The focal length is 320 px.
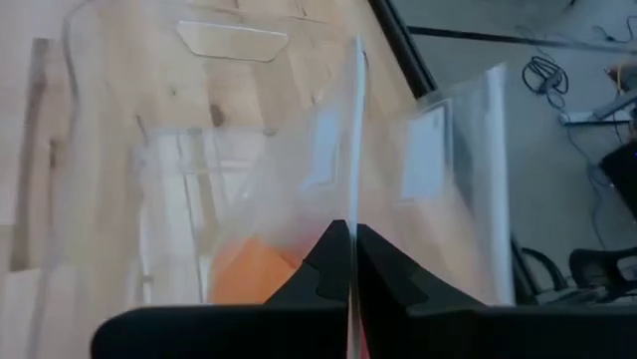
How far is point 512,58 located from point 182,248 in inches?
99.13

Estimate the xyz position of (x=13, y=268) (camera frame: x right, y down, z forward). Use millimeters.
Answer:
(-186, 52, 193)

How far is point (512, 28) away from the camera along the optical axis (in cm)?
231.8

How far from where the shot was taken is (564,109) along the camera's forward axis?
2.08 m

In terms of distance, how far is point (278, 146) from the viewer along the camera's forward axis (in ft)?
0.94

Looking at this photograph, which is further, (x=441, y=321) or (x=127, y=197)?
(x=127, y=197)

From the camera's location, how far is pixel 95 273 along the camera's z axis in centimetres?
20.3

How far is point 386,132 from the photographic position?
13.24 inches

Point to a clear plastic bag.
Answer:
[438, 180]

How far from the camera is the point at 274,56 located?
0.34m

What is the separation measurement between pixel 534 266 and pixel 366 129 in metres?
0.21

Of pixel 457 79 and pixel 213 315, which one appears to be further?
pixel 457 79

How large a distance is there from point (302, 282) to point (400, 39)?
0.40 meters

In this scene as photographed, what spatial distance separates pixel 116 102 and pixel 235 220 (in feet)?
0.46

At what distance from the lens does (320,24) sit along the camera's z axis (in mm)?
384

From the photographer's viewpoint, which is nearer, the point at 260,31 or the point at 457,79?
the point at 260,31

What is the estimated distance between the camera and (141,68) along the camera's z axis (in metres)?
0.28

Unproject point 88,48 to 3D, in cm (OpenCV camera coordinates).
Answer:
(-20.2, -11.5, 27.6)
